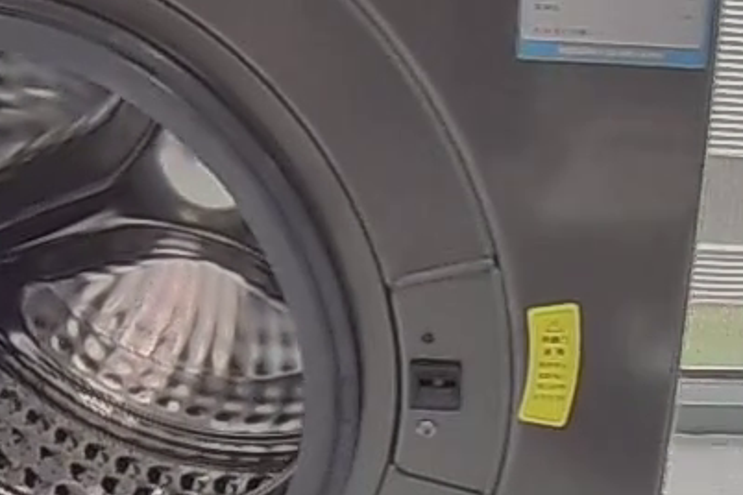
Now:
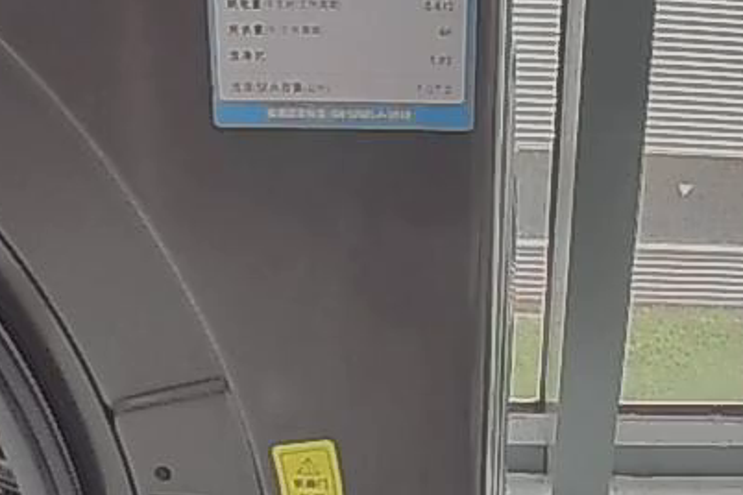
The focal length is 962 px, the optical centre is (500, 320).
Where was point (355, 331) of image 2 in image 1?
[603, 219]
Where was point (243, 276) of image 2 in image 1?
[522, 174]
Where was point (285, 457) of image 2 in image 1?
[538, 318]
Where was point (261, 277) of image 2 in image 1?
[536, 176]
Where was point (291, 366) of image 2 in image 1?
[545, 252]
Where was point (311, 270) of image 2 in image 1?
[575, 171]
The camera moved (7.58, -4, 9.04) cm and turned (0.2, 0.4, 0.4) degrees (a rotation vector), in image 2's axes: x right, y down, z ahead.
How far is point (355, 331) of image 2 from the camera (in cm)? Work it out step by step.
Match in image 1: (603, 219)
Lens distortion: small
Without the rotation = (603, 219) rotated by (-0.2, -0.4, -0.4) degrees = (595, 222)
Shift in x = 595 - 355 = 240 px
Pixels from centre = 595 - 500 = 95 px
Depth = (focal length * move right - pixels from centre * move ahead) / shift = (962 * 7.58 - 95 * 9.04) / 240 = (7291.96 - 858.8) / 240 = 6433.16 / 240 = 26.8 cm
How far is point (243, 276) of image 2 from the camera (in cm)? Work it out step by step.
Match in image 1: (522, 174)
Lens distortion: small
Without the rotation = (522, 174) rotated by (-0.2, -0.4, -0.4) degrees = (514, 177)
Shift in x = 514 - 243 = 271 px
Pixels from centre = 514 - 500 = 14 px
Depth = (focal length * move right - pixels from centre * move ahead) / shift = (962 * 7.58 - 14 * 9.04) / 271 = (7291.96 - 126.56) / 271 = 7165.4 / 271 = 26.4 cm
